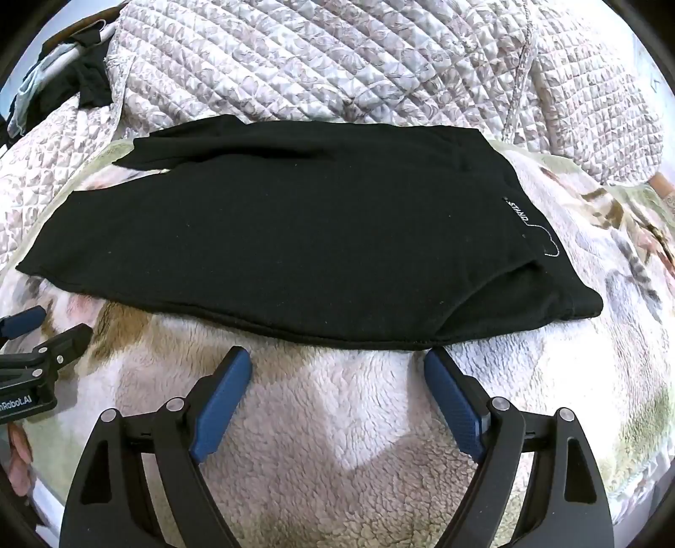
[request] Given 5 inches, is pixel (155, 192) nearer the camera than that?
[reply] no
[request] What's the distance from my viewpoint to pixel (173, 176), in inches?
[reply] 9 inches
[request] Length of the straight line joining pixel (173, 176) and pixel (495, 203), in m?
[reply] 0.32 metres
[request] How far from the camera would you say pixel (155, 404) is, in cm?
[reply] 9 centimetres
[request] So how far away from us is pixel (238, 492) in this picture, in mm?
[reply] 72 millimetres
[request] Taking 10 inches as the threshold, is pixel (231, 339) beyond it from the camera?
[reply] no
